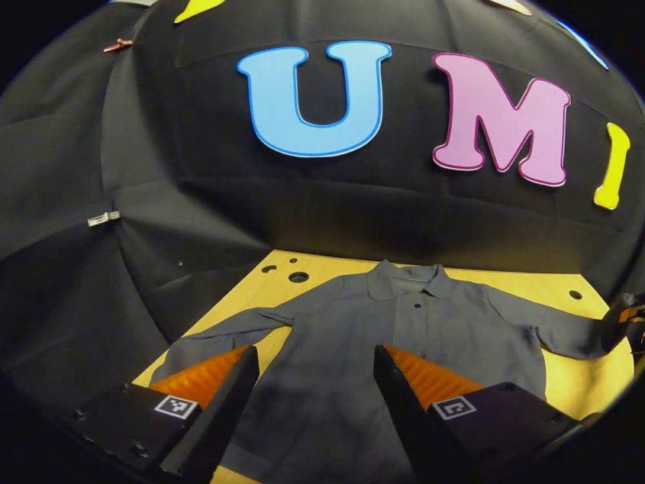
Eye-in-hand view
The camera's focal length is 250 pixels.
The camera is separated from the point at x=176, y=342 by 362 millimeters.
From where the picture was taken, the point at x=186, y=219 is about 677 millimeters away.
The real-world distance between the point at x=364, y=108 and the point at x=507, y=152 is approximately 321 millimeters.
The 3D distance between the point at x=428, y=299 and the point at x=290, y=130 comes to 523 millimeters.
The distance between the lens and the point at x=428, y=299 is 503 millimeters.
